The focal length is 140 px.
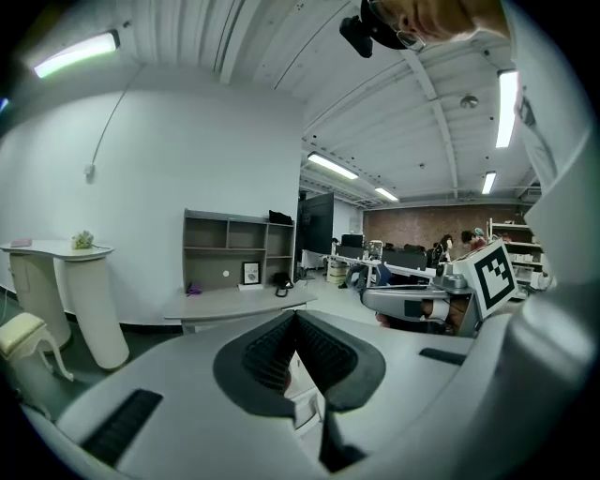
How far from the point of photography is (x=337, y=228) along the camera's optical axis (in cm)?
465.3

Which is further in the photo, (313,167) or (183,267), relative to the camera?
(313,167)

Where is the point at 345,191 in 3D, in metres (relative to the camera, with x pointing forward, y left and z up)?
(4.375, -1.525, 1.571)

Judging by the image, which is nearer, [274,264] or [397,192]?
[274,264]

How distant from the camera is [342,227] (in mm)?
4801

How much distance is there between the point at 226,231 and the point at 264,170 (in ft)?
2.132

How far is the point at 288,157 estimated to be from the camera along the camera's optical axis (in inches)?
52.28

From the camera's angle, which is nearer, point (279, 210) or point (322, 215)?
point (279, 210)

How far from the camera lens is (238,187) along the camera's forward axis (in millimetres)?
1099

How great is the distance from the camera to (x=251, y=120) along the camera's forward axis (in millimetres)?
1086

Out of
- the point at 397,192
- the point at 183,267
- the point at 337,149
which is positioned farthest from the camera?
the point at 397,192

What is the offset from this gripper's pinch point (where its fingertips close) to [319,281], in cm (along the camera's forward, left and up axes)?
(352.1, -53.1, -106.2)

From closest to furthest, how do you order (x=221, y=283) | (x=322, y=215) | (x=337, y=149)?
1. (x=221, y=283)
2. (x=322, y=215)
3. (x=337, y=149)

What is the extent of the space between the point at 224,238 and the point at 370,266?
2664mm

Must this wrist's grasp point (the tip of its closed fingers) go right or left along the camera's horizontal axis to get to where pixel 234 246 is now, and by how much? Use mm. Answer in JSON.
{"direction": "left", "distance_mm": 534}

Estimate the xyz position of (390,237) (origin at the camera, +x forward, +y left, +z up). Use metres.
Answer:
(5.082, -3.658, 0.078)

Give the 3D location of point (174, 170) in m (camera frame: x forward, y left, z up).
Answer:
(0.811, 0.947, 0.532)

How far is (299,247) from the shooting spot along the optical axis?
1.910 metres

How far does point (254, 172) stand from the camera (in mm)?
1160

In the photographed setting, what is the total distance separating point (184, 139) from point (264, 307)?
1431 mm

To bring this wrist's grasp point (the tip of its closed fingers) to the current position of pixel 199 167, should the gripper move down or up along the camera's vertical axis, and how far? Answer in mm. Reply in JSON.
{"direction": "up", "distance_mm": 625}

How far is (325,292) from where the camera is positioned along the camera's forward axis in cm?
292.9

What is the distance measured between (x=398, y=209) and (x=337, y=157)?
3805mm

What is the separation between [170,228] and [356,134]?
276.7cm

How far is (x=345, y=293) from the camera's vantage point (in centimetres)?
289.6

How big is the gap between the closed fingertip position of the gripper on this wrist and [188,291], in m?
1.124

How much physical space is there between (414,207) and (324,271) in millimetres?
4186
